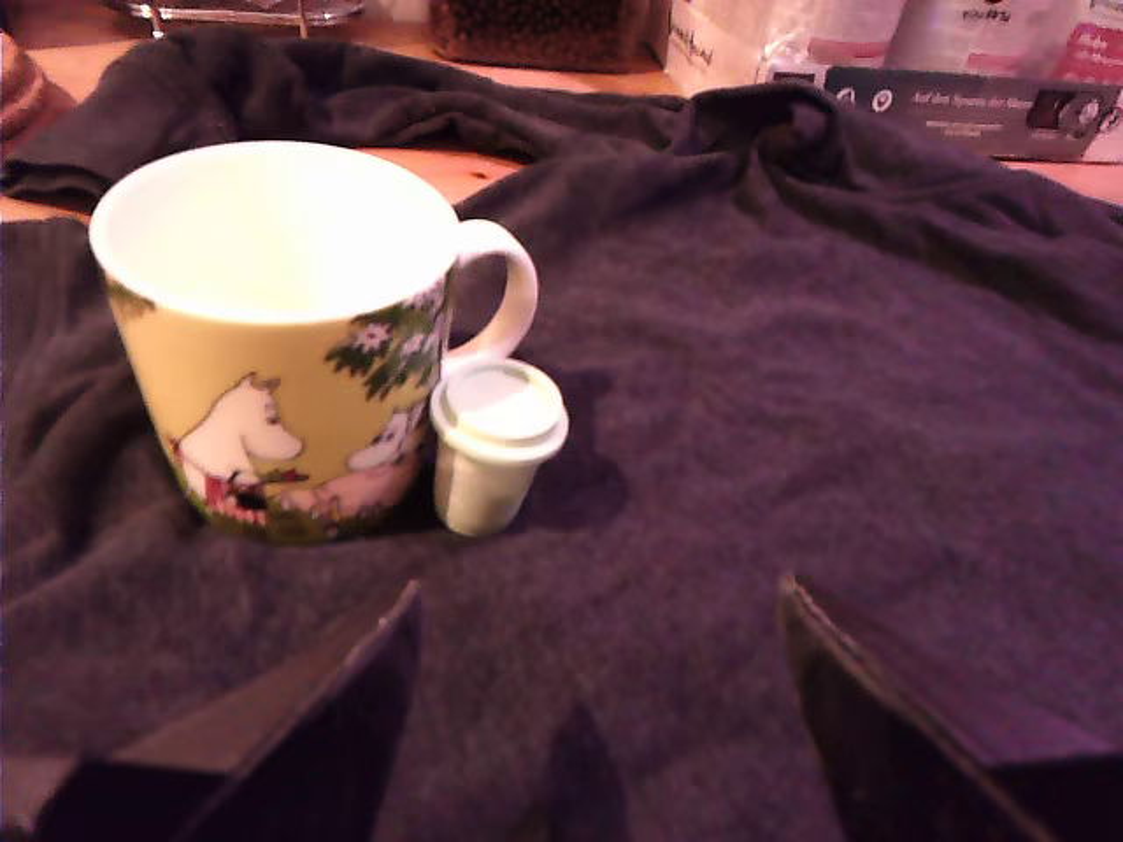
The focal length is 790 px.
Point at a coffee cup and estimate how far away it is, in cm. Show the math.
Location: (278, 272)
Edge pixels: (168, 459), (391, 163)
Span in the image = sqrt((391 - 168)^2 + (459 - 163)^2) = 371 px
Physical span ≈ 9.8 cm
Distance from the camera = focal length * physical span / span in the image = 790 * 9.8 / 371 = 20.9 cm
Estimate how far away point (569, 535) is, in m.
0.227
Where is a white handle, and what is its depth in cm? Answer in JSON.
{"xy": [485, 237], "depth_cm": 22.1}
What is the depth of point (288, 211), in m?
0.223
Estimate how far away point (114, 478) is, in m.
0.219
